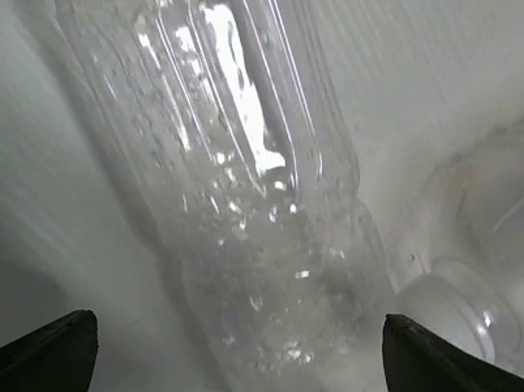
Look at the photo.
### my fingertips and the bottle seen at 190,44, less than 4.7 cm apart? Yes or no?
No

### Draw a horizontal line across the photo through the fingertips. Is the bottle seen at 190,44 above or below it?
Above

